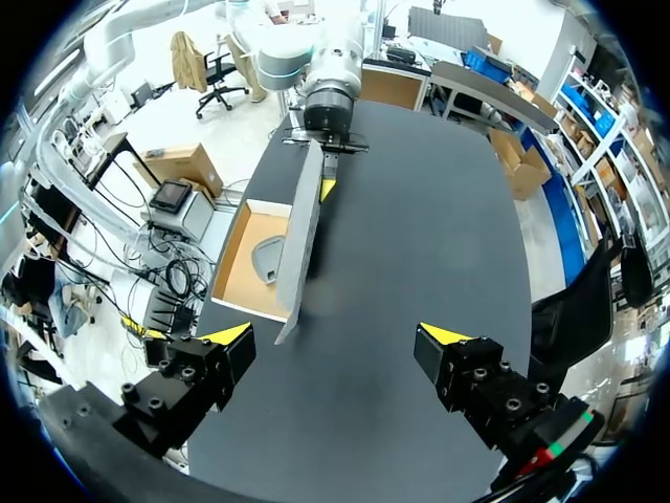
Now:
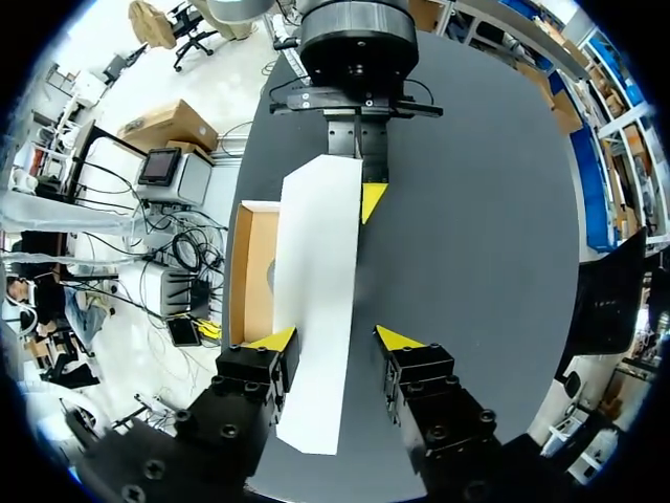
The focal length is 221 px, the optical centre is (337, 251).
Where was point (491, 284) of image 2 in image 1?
[426, 277]
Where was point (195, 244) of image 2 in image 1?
[187, 273]
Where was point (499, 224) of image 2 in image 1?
[431, 234]
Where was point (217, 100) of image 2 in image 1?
[227, 153]
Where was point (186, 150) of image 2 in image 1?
[196, 188]
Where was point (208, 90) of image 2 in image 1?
[221, 143]
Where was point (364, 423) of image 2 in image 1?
[314, 400]
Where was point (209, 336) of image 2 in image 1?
hidden
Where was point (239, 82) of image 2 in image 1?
[248, 141]
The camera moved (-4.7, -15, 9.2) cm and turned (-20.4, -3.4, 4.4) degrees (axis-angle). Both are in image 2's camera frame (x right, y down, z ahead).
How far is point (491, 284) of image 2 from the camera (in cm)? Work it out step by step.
In image 1: (426, 277)
Lens distortion: too large to triangulate
Estimated depth ≈ 27.1 cm
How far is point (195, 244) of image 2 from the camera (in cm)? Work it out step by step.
In image 1: (187, 273)
Lens distortion: too large to triangulate
Estimated depth ≈ 93.5 cm
